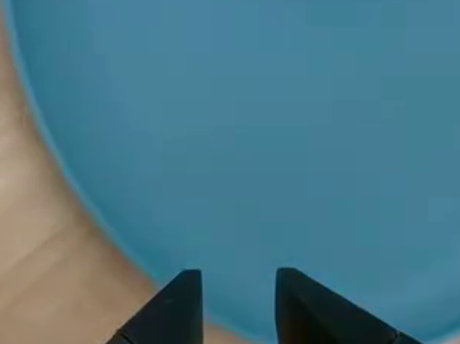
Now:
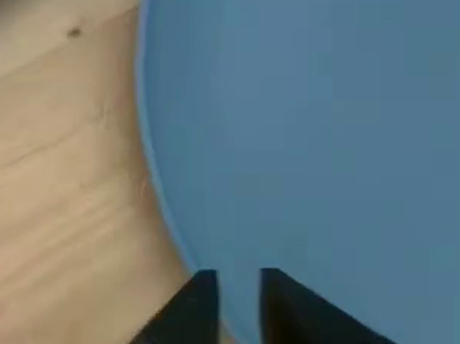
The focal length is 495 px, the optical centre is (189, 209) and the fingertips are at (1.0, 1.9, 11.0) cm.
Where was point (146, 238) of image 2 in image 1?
[32, 163]
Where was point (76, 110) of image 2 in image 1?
out of view
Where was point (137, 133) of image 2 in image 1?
[10, 58]
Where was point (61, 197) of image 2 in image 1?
out of view
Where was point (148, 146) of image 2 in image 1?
[24, 78]
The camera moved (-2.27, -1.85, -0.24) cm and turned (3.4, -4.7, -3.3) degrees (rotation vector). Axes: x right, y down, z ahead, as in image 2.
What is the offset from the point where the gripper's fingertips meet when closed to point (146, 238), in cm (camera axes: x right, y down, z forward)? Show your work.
Same point in image 1: (32, 163)
Lens distortion: small
Without the rotation = (32, 163) rotated by (-3.4, 4.7, 3.3) degrees = (78, 186)
Shift in x = 78 - 146 = -68 px
Pixels from centre = 78 - 189 = -111 px
Depth = (focal length * move right - pixels from centre * move ahead) / shift = (495 * (-2.27) - (-111) * (-0.24)) / (-68) = (-1123.65 - 26.64) / (-68) = -1150.29 / (-68) = 16.9 cm
Right of the camera = (x - centre x) * depth / focal length = (146 - 189) * 16.9 / 495 = -1.5 cm
Down from the camera = (y - centre y) * depth / focal length = (238 - 209) * 16.9 / 495 = 1.0 cm
From the fingertips = (right, down, depth) - fingertips = (-1.5, 1.0, 16.9) - (1.0, 1.9, 11.0) = (-2.5, -0.9, 5.9) cm
Between the fingers? no
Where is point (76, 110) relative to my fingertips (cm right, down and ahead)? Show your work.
Same point in image 1: out of view, so can't triangulate
Depth ~ 16.9 cm
Right of the camera = (x - centre x) * depth / focal length = (76 - 189) * 16.9 / 495 = -3.9 cm
Down from the camera = (y - centre y) * depth / focal length = (110 - 209) * 16.9 / 495 = -3.4 cm
From the fingertips = (right, down, depth) - fingertips = (-3.9, -3.4, 16.9) - (1.0, 1.9, 11.0) = (-4.9, -5.3, 5.9) cm
Between the fingers? no
